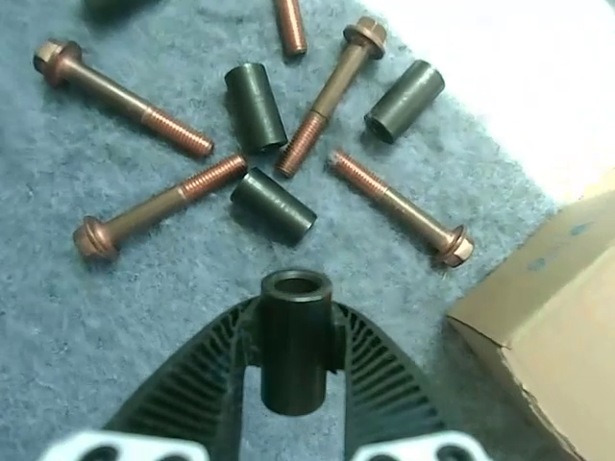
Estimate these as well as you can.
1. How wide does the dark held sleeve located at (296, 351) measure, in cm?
The dark held sleeve located at (296, 351): about 2.2 cm.
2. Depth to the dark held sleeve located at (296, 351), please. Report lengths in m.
It's 0.112 m away.
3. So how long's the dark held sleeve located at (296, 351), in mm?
Looks like 39 mm.
